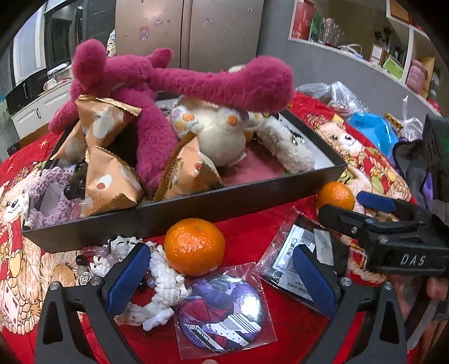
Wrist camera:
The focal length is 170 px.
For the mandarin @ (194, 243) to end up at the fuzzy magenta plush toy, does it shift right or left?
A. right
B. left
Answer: A
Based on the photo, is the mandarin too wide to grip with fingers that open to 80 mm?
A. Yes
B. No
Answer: B
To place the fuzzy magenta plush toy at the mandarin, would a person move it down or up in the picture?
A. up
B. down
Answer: B
